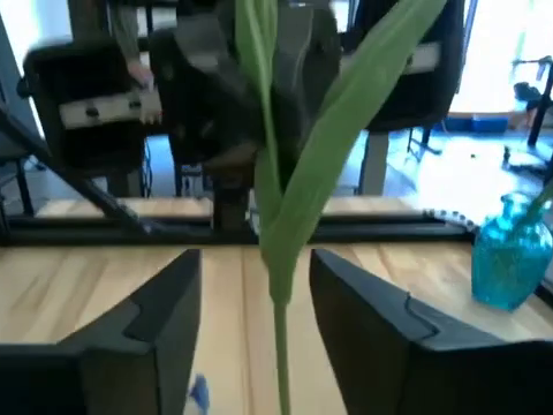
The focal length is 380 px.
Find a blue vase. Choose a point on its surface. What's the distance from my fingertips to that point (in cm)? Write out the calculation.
Where the fingertips would meet: pixel (266, 267), depth ≈ 10.9 cm
Blue vase: pixel (514, 243), depth ≈ 38.9 cm
Forward = object depth − fingertip depth = 38.9 − 10.9 = 28.0 cm
Right of the fingertips ≈ 28.7 cm
Down from the fingertips ≈ 2.4 cm
Total distance = √(forward² + right² + down²) = √(28.0² + 28.7² + 2.4²) = 40.2 cm
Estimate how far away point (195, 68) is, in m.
0.135
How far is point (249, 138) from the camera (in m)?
0.115
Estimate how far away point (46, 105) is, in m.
0.155
